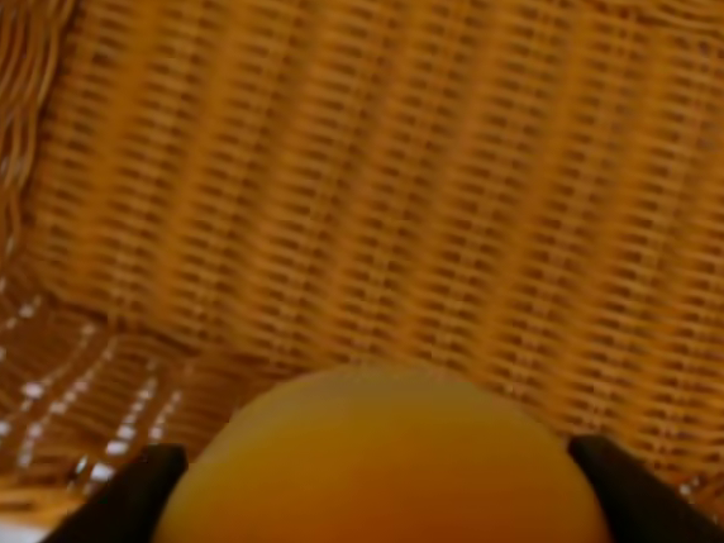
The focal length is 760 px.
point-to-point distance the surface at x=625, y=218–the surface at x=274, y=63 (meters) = 0.121
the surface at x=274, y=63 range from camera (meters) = 0.238
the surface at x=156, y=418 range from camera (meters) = 0.223
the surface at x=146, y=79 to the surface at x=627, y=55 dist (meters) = 0.148
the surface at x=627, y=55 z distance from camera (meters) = 0.239
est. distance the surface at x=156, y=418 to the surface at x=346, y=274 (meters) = 0.072
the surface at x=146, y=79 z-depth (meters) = 0.235
